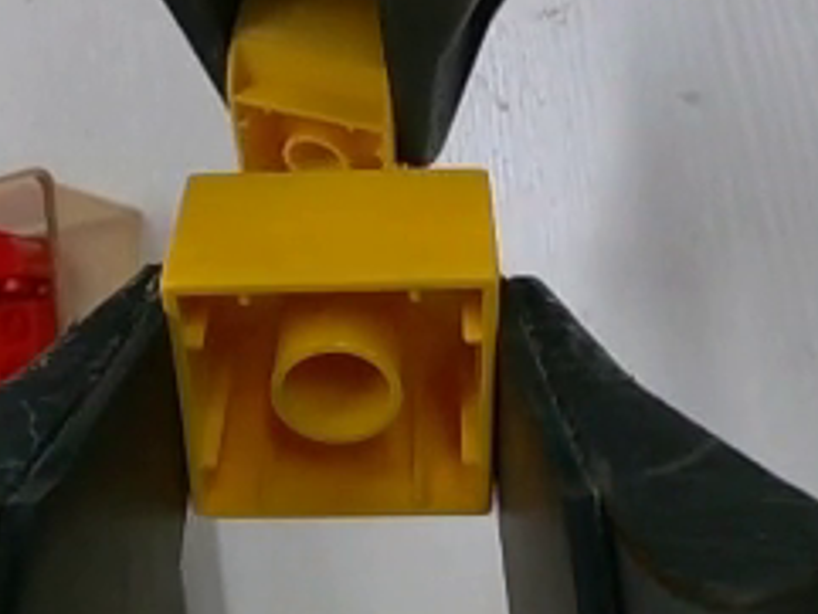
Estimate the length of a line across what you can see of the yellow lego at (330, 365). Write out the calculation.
True span ≈ 3.6 cm
Edge pixels: (330, 174), (330, 513)
Span in pixels = 513 − 174 = 339 px
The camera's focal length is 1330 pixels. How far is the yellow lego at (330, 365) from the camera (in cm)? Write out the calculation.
Depth = focal length × true span / span in pixels = 1330 × 3.6 / 339 = 14.1 cm
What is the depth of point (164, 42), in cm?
47.6
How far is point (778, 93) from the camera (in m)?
0.408
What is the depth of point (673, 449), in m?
0.092
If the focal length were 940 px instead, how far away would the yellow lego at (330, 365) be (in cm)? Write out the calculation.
Depth = focal length × true span / span in pixels = 940 × 3.6 / 339 = 10.0 cm
